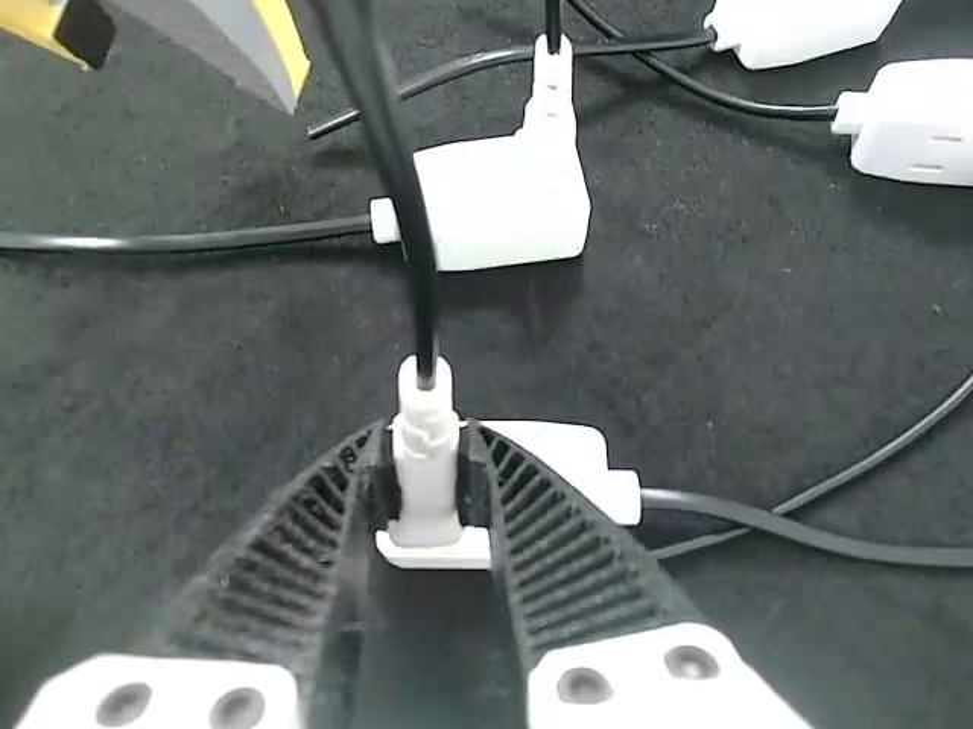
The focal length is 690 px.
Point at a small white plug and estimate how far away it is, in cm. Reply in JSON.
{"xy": [427, 421], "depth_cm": 11.9}
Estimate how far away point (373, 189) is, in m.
0.200
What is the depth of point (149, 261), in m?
0.191
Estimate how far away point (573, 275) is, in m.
0.187
